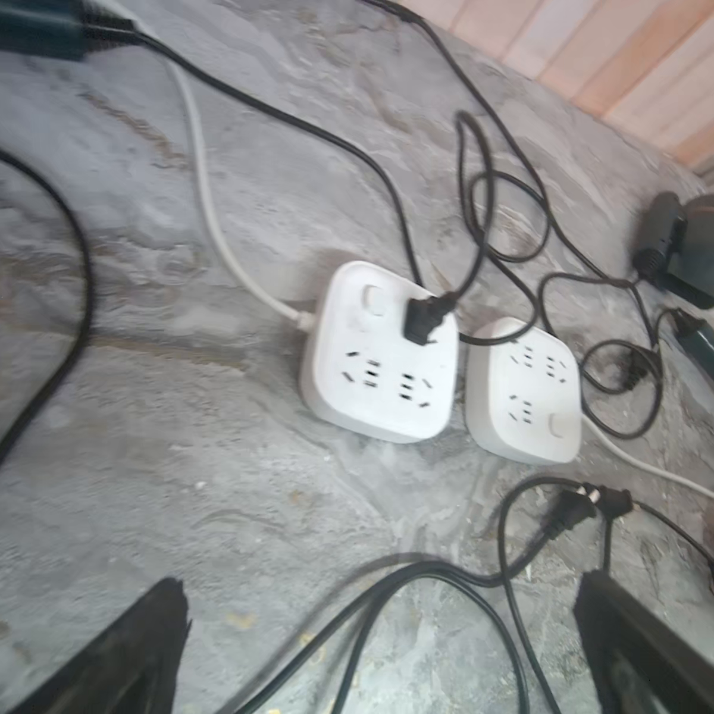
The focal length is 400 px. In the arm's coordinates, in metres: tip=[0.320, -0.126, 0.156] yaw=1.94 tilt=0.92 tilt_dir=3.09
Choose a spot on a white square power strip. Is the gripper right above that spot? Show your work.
White square power strip: at (378, 385)
Where the gripper would land: (258, 551)
Error right in the image ≈ 0.054 m
Error up in the image ≈ 0.084 m
Image right, in the arm's axes = (cos(yaw), sin(yaw)) = (cos(1.94), sin(1.94)) = (-0.361, 0.933)
Image up, in the arm's axes = (-sin(yaw), cos(yaw)) = (-0.933, -0.361)
Move = error right × image right + error up × image up = 0.054 × (-0.361, 0.933) + 0.084 × (-0.933, -0.361) = (-0.098, 0.020) m
Target = tip + move = (0.320, -0.126) + (-0.098, 0.020) = (0.222, -0.106) m
Length of the move = √((-0.098)² + 0.020²) = 0.100 m
Lined up (within 0.02 m)? 0.100 ≥ 0.02, so no
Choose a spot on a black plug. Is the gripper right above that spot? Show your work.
Black plug: at (426, 310)
Where the gripper would land: (258, 551)
Error right in the image ≈ 0.076 m
Error up in the image ≈ 0.125 m
Image right, in the arm's axes = (cos(yaw), sin(yaw)) = (cos(1.94), sin(1.94)) = (-0.361, 0.933)
Image up, in the arm's axes = (-sin(yaw), cos(yaw)) = (-0.933, -0.361)
Move = error right × image right + error up × image up = 0.076 × (-0.361, 0.933) + 0.125 × (-0.933, -0.361) = (-0.144, 0.026) m
Target = tip + move = (0.320, -0.126) + (-0.144, 0.026) = (0.176, -0.100) m
Length of the move = √((-0.144)² + 0.026²) = 0.146 m
Lined up (within 0.02 m)? 0.146 ≥ 0.02, so no
